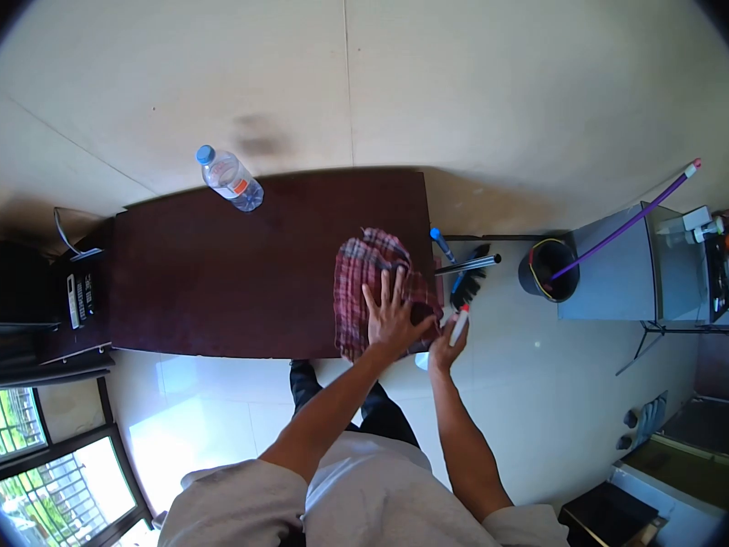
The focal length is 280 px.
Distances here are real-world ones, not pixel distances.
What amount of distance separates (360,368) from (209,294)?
394 millimetres

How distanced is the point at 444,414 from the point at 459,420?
29 mm

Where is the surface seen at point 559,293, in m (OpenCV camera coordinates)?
(1.003, 0.097, 1.190)

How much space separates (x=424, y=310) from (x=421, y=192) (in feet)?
0.852

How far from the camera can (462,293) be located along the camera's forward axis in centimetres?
132.5

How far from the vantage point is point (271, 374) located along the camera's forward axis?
209.7 centimetres

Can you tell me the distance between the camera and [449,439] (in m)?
0.414

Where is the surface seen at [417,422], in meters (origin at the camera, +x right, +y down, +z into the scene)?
(0.160, 0.447, 0.750)

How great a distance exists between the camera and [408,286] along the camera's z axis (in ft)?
1.812

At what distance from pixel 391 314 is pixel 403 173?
1.030 ft

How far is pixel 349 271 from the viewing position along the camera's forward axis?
1.876 ft

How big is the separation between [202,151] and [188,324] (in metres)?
0.408

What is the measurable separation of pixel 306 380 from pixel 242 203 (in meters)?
0.805

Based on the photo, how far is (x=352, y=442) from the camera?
19.15 inches

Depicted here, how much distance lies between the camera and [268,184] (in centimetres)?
61.0

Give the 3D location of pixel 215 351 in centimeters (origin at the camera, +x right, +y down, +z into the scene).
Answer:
(-33.7, 17.5, 55.4)

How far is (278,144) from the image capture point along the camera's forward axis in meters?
0.493

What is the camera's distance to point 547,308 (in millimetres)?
1276
